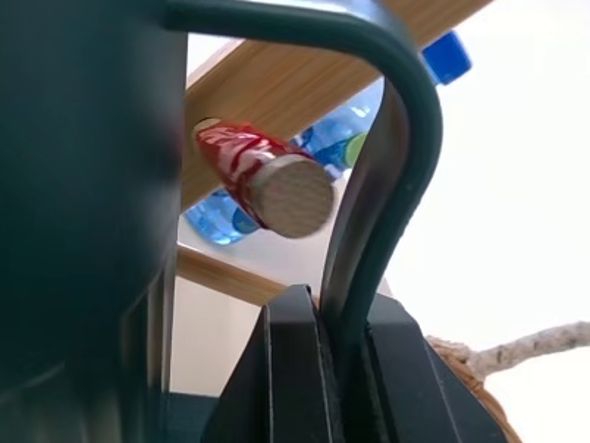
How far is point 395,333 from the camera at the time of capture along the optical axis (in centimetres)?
7.4

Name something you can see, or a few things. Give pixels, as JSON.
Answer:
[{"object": "red-tipped peg", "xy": [267, 185]}]

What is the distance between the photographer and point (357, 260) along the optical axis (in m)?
0.07

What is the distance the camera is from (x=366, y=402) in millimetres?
68

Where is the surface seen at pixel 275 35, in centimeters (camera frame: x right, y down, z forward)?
(-0.2, -1.9, 6.0)

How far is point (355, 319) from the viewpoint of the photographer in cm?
7.3

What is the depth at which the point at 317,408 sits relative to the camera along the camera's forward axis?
0.06 m

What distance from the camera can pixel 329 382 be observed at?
6.6 cm

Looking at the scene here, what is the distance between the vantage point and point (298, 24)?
2.35 inches

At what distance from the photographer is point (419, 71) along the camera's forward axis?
62 mm
